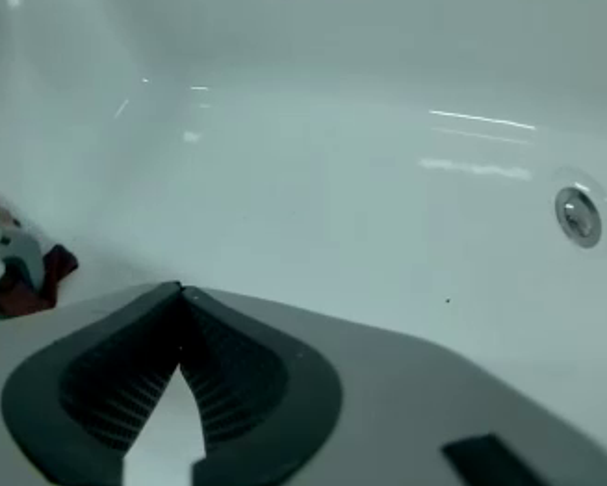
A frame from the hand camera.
Next, the distance between the cloth located at x=26, y=297 and point x=136, y=140. Measure in centimeters. A rough figure will do. Write numbers in words.
Answer: Twenty-one centimetres
Estimate the camera's range to point x=309, y=73. Measure in centimeters. A rough figure will do. Write numbers in words.
Answer: Twenty-eight centimetres
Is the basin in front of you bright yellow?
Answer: No, the basin is white.
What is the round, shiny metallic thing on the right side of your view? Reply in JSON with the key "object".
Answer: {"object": "drain"}
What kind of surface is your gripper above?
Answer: A smooth, glossy white basin
Say which is more distant from the camera: the cloth located at x=26, y=297 or point x=271, y=45.
Answer: Point x=271, y=45
Which is nearer to the camera, would you say: point x=136, y=140 or point x=17, y=104?
Answer: Point x=17, y=104
